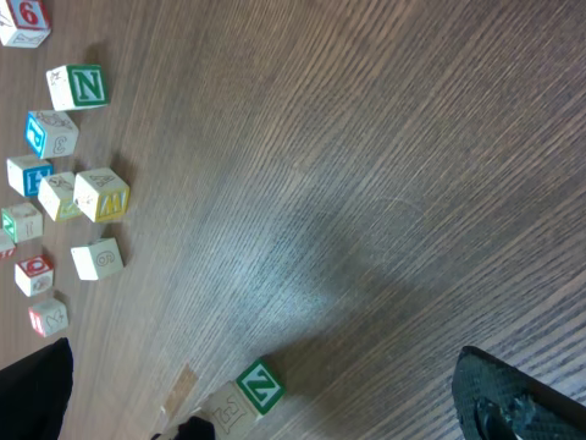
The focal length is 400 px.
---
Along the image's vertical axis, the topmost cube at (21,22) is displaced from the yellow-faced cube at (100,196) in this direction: up.
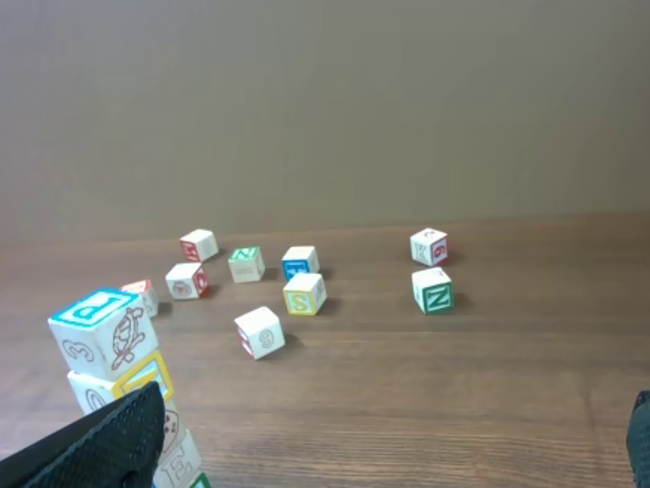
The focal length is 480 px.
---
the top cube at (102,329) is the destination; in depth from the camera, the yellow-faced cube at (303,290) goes closer
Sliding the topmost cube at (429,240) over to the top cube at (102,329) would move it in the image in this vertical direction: down.
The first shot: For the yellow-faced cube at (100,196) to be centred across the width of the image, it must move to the right.
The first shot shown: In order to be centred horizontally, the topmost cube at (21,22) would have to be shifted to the right.
